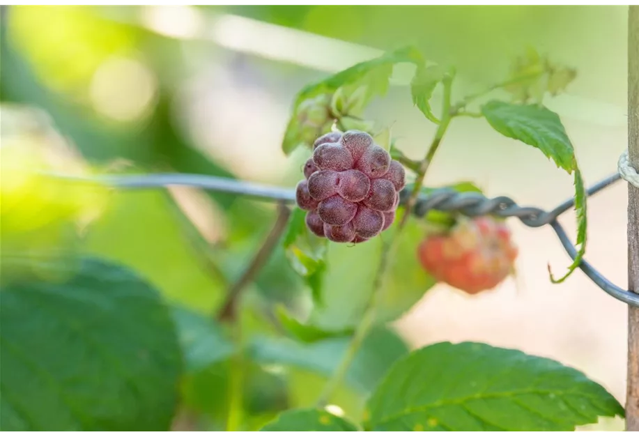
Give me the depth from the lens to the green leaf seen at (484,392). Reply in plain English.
It's 16.1 centimetres away.
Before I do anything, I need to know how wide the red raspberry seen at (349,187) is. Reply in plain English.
About 1.5 centimetres.
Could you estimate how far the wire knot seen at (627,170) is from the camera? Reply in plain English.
About 13.8 centimetres.
